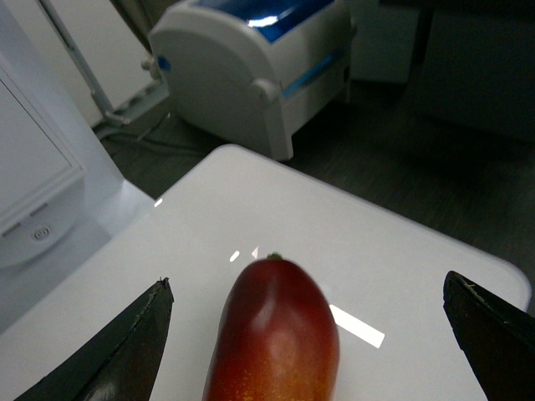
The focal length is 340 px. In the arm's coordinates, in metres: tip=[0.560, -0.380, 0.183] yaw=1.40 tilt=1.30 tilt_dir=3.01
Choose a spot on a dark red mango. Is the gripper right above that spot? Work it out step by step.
Dark red mango: at (277, 346)
Going straight down, the gripper lands at: (321, 363)
Gap right in the picture ≈ -0.018 m
Gap up in the picture ≈ 0.006 m
Picture right, in the arm's axes = (cos(yaw), sin(yaw)) = (cos(1.40), sin(1.40)) = (0.170, 0.985)
Picture up, in the arm's axes = (-sin(yaw), cos(yaw)) = (-0.985, 0.170)
Move = gap right × picture right + gap up × picture up = -0.018 × (0.170, 0.985) + 0.006 × (-0.985, 0.170) = (-0.009, -0.017) m
Target = tip + move = (0.560, -0.380) + (-0.009, -0.017) = (0.551, -0.397) m
Distance to move = √((-0.009)² + (-0.017)²) = 0.019 m
Lined up (within 0.02 m)? 0.019 < 0.02, so yes
